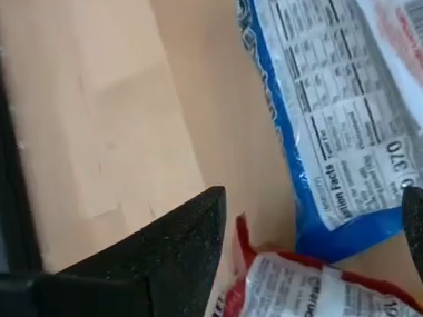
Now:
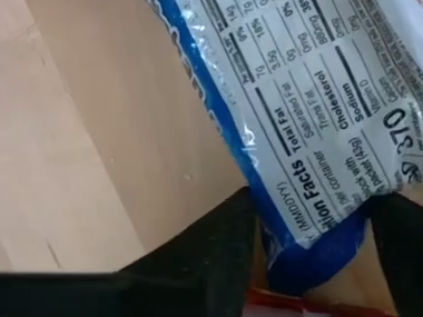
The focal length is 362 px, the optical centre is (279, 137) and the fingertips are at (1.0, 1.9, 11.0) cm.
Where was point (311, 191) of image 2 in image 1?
[335, 185]
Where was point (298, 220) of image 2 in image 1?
[324, 204]
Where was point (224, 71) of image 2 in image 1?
[293, 103]
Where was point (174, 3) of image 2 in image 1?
[268, 58]
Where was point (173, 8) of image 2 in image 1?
[267, 60]
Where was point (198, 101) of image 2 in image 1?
[268, 123]
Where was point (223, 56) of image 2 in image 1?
[293, 93]
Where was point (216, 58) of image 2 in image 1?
[289, 94]
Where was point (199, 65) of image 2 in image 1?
[277, 96]
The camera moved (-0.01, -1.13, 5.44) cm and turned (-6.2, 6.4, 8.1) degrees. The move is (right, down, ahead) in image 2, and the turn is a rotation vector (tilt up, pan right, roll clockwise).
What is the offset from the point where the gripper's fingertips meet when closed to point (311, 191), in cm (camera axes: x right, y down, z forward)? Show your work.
In image 1: (335, 185)
Lens distortion: small
Corrected for the turn = (335, 185) rotated by (6.2, -6.4, -8.1) degrees = (297, 140)
Disparity in y = 140 - 191 = -51 px
Pixels from centre = 140 - 137 = 3 px
Depth = (focal length * move down - pixels from centre * move ahead) / disparity = (362 * (-1.13) - 3 * 5.44) / (-51) = (-409.06 - 16.32) / (-51) = -425.38 / (-51) = 8.3 cm
Right of the camera = (x - centre x) * depth / focal length = (311 - 279) * 8.3 / 362 = 0.7 cm
Down from the camera = (y - centre y) * depth / focal length = (191 - 137) * 8.3 / 362 = 1.2 cm
Offset = (right, down, depth) - fingertips = (0.7, 1.2, 8.3) - (1.0, 1.9, 11.0) = (-0.3, -0.7, -2.7) cm
If I closed now, would that point be between the fingertips? maybe
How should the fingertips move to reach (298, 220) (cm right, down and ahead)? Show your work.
In image 1: (324, 204)
Lens distortion: small
Corrected for the turn = (324, 204) rotated by (6.2, -6.4, -8.1) degrees = (289, 160)
Disparity in y = 160 - 220 = -60 px
Pixels from centre = 160 - 137 = 23 px
Depth = (focal length * move down - pixels from centre * move ahead) / disparity = (362 * (-1.13) - 23 * 5.44) / (-60) = (-409.06 - 125.12) / (-60) = -534.18 / (-60) = 8.9 cm
Right of the camera = (x - centre x) * depth / focal length = (298 - 279) * 8.9 / 362 = 0.5 cm
Down from the camera = (y - centre y) * depth / focal length = (220 - 137) * 8.9 / 362 = 2.0 cm
Offset = (right, down, depth) - fingertips = (0.5, 2.0, 8.9) - (1.0, 1.9, 11.0) = (-0.5, 0.1, -2.1) cm
If I closed now, would that point be between the fingertips? yes
